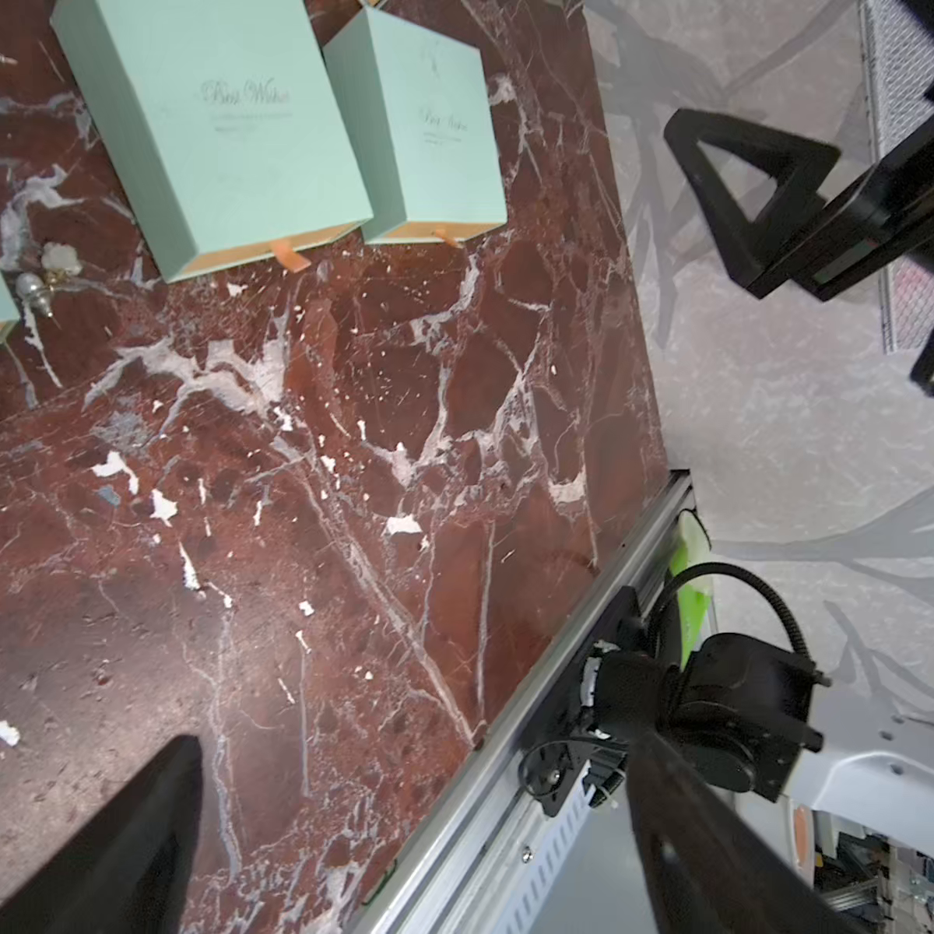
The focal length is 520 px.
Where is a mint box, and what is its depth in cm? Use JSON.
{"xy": [201, 79], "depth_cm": 18.9}
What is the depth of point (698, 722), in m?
0.351
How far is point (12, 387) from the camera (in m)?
0.176
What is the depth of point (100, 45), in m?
0.173
